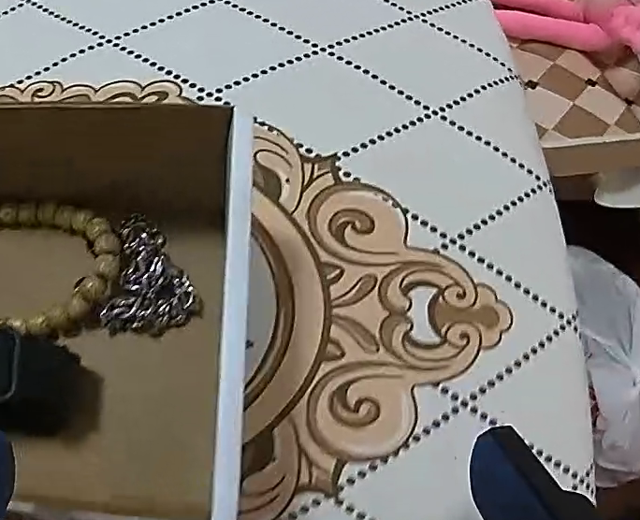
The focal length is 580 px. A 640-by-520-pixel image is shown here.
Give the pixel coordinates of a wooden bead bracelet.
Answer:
[15,270]

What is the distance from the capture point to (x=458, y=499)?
20.0cm

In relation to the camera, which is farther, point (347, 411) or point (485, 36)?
point (485, 36)

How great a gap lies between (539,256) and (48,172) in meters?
0.21

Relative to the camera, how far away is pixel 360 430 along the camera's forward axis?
0.676ft

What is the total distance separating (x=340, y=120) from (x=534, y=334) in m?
0.13

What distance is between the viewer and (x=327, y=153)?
25.1 cm

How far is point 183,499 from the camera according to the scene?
0.610 ft

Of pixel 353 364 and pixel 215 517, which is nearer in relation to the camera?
pixel 215 517

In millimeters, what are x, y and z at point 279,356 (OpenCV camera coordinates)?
(-15, 36, 212)

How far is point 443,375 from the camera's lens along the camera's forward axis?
0.22m

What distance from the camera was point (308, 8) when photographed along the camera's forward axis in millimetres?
286

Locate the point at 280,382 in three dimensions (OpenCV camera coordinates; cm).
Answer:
(-1.4, 4.5, 20.8)

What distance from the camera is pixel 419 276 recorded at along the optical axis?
23.4 centimetres

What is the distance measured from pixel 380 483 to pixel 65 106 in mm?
168

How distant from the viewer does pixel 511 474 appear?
97 millimetres

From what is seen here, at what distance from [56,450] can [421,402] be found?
136 millimetres

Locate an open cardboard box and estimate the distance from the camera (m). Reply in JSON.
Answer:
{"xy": [235, 308], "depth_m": 0.142}

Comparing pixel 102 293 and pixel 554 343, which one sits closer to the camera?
pixel 102 293
